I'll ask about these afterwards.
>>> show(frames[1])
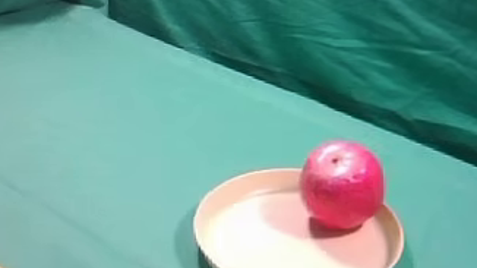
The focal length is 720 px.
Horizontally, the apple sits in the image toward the right.
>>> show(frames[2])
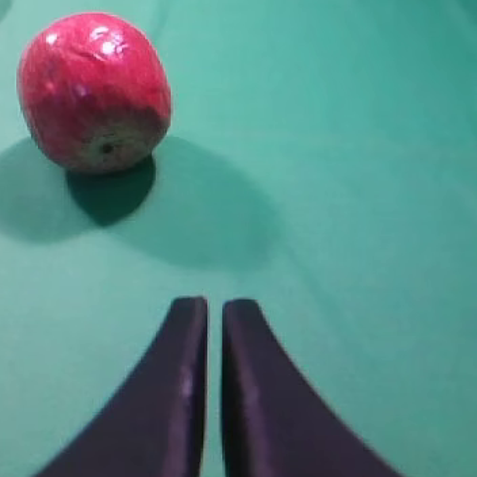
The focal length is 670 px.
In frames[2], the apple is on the left.
